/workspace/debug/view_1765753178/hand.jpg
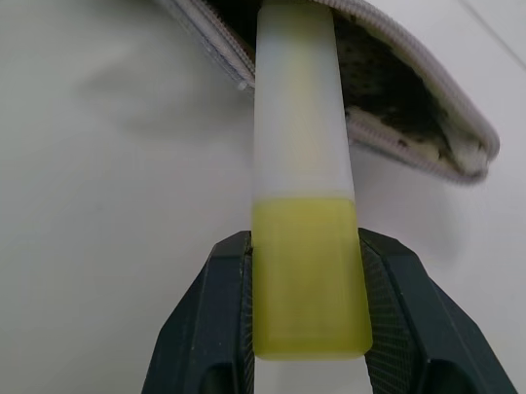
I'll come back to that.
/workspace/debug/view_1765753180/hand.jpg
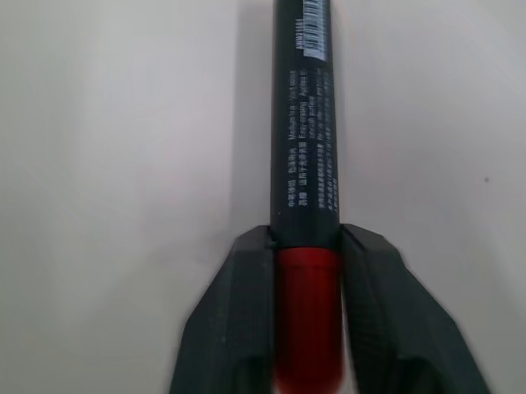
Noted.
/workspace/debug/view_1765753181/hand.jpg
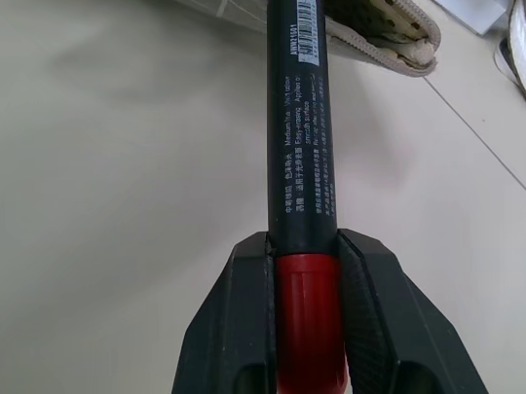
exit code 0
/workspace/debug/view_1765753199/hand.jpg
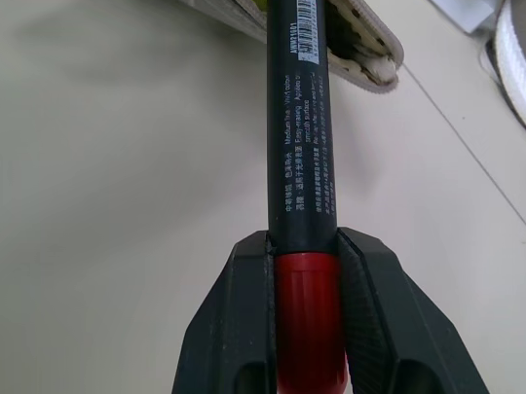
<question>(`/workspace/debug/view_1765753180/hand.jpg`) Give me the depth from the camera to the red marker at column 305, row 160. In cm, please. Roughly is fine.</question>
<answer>~9 centimetres</answer>
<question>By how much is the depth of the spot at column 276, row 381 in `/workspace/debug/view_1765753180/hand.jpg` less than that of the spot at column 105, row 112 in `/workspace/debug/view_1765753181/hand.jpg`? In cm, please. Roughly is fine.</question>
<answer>9 centimetres</answer>
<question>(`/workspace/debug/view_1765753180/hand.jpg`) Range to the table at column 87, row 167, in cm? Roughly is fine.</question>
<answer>~11 centimetres</answer>
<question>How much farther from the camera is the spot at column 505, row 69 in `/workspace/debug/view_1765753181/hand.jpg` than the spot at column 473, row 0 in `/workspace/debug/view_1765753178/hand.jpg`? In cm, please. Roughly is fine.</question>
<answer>5 centimetres</answer>
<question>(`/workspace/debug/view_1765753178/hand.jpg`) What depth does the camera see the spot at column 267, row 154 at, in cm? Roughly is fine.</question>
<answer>~10 centimetres</answer>
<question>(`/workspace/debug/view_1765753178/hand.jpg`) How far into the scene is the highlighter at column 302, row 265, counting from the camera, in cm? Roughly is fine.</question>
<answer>~8 centimetres</answer>
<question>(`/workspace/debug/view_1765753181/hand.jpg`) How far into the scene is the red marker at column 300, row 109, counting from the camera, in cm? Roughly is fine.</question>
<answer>~10 centimetres</answer>
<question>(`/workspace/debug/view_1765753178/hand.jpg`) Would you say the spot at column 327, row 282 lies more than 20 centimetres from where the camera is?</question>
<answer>nope</answer>
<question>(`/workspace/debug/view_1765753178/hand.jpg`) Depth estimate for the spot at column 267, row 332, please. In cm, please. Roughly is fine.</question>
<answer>~8 centimetres</answer>
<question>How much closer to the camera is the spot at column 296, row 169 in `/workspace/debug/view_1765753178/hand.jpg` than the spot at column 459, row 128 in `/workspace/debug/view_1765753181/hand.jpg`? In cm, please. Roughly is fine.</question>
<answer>18 centimetres</answer>
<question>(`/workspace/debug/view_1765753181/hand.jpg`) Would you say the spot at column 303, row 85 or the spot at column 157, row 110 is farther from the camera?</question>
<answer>the spot at column 157, row 110</answer>
